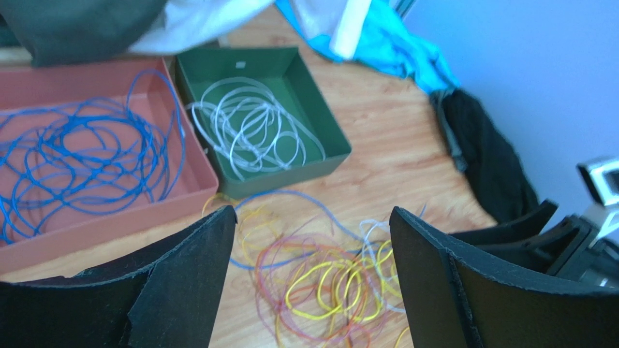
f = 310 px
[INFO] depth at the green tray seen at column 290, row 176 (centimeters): 40.1
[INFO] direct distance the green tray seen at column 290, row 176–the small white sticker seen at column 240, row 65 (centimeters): 19.1
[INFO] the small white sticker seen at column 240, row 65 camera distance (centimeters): 46.0
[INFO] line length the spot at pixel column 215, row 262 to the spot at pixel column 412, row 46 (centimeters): 67.2
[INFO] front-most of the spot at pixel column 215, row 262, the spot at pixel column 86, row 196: spot at pixel column 215, row 262
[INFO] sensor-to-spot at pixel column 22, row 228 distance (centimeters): 29.5
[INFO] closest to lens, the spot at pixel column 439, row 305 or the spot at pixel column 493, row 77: spot at pixel column 439, row 305
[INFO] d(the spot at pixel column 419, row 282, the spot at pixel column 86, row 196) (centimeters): 35.5
